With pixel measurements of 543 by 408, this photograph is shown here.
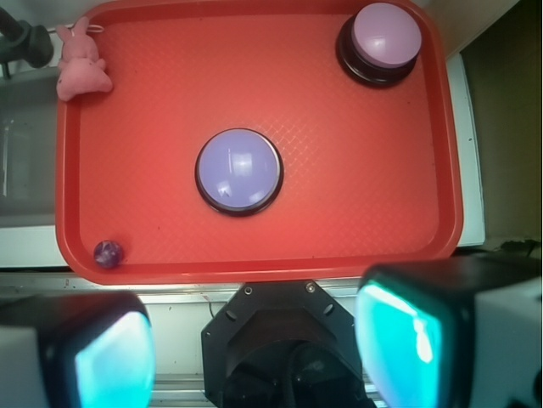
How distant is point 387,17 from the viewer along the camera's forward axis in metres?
0.262

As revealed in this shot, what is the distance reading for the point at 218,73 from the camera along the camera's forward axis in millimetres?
288

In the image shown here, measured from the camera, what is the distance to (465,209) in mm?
288

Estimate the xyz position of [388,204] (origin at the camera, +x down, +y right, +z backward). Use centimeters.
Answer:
(-0.4, 13.4, -28.5)

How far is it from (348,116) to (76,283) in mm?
329

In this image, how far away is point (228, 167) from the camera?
0.826 ft

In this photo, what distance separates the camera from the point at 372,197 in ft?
0.935

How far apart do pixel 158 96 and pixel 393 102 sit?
0.247 m

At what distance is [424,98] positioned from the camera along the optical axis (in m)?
0.292

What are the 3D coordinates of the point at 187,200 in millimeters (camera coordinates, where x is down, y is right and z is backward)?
(-8, -71, -282)

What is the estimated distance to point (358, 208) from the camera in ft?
0.932

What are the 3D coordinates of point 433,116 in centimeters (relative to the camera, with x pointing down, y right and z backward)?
(-9.7, 18.7, -28.8)

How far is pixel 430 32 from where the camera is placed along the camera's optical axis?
0.932ft

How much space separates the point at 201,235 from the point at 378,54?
0.817ft

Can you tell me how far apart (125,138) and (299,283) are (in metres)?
0.227

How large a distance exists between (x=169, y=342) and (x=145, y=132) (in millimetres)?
214

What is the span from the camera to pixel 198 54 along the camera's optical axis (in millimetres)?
288

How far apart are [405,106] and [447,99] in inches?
1.69
